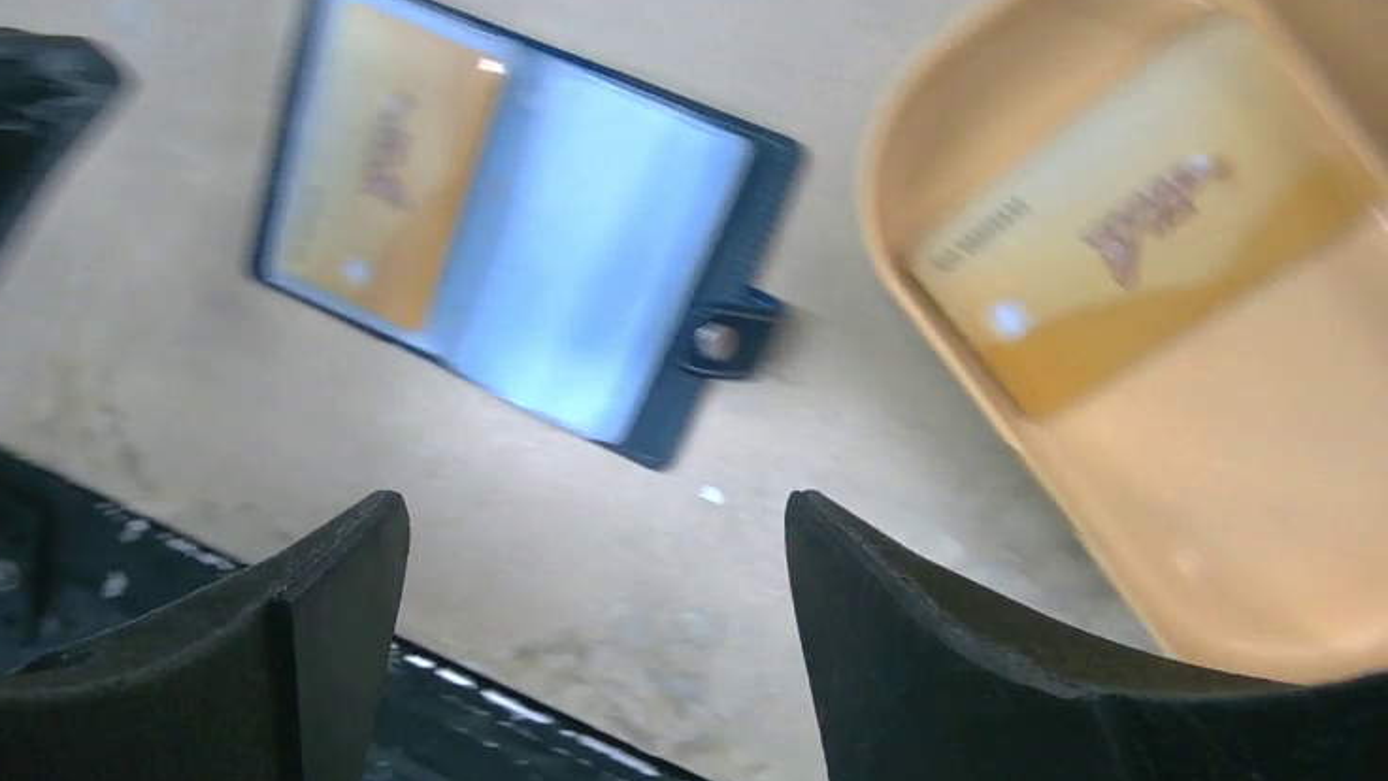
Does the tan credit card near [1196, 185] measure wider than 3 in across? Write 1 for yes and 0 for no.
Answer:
0
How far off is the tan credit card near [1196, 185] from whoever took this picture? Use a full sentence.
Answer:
Along the camera's viewing axis, the tan credit card near [1196, 185] is 0.189 m out.
